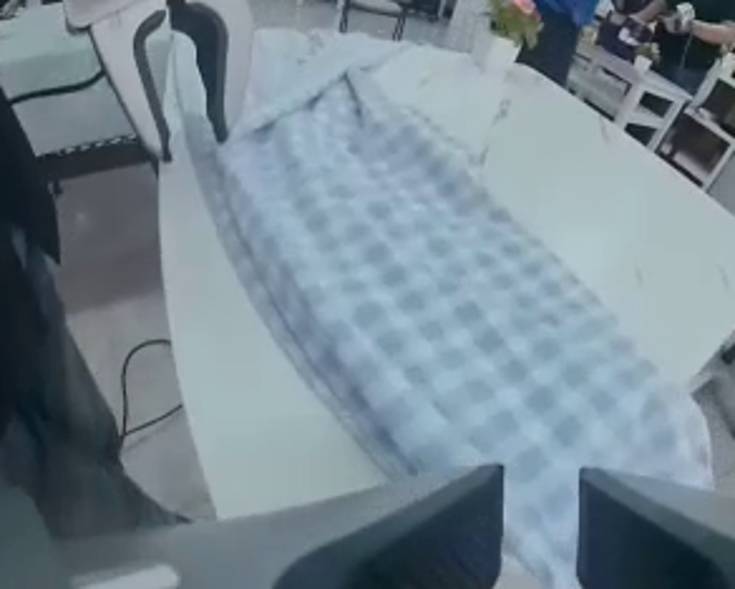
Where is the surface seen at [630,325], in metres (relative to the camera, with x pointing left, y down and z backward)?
(-0.177, 0.024, -0.217)

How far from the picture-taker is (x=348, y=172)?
0.295 metres

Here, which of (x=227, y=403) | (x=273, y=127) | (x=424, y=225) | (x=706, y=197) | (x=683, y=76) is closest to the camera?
(x=227, y=403)

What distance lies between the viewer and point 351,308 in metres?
0.207

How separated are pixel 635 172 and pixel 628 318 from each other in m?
0.333

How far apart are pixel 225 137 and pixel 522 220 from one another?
234mm

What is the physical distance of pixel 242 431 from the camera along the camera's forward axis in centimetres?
16.5

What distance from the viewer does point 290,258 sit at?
225mm

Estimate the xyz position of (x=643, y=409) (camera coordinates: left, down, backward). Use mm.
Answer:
(-144, 67, -164)

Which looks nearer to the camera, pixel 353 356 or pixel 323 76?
pixel 353 356

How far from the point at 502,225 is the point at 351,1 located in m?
3.269

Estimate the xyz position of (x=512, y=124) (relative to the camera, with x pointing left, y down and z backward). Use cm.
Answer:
(-17.4, -22.7, -44.9)

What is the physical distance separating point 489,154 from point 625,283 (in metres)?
0.200

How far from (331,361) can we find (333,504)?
0.104 meters

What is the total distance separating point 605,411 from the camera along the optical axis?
16.7cm

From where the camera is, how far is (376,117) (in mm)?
346

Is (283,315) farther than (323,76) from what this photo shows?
No

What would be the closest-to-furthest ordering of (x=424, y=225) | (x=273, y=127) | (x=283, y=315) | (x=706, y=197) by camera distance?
(x=283, y=315) < (x=424, y=225) < (x=273, y=127) < (x=706, y=197)

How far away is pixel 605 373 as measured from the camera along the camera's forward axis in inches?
7.20

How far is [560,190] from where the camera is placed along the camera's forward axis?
0.341 meters

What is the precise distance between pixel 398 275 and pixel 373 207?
0.214ft

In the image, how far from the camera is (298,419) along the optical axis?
0.170 metres
